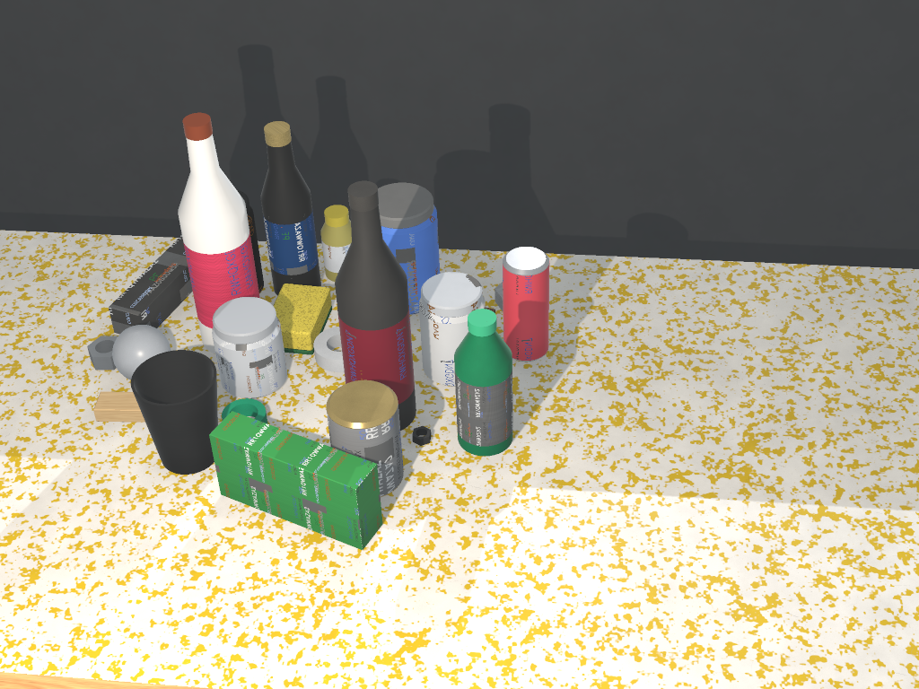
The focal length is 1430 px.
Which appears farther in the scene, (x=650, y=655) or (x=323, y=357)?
(x=323, y=357)

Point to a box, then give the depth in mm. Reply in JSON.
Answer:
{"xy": [297, 479], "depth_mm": 1437}

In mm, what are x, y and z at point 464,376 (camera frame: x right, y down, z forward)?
(5, 33, 1492)

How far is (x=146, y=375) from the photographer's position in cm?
152.6

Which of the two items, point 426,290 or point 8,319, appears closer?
point 426,290

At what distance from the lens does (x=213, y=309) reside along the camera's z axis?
1658 mm

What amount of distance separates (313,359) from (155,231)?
67.9 cm

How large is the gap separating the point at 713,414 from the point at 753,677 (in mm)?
359

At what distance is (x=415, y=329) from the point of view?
5.671 ft

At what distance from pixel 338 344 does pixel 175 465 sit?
26.6 centimetres

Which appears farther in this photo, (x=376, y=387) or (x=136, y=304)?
(x=136, y=304)

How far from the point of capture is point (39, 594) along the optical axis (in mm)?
1424

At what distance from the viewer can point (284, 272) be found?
1753 mm

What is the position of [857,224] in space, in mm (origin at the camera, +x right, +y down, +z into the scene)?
(586, -176, 2104)

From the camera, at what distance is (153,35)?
6.688 feet

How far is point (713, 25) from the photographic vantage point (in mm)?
1929

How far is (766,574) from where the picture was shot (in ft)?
4.639

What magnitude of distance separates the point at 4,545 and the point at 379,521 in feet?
1.277
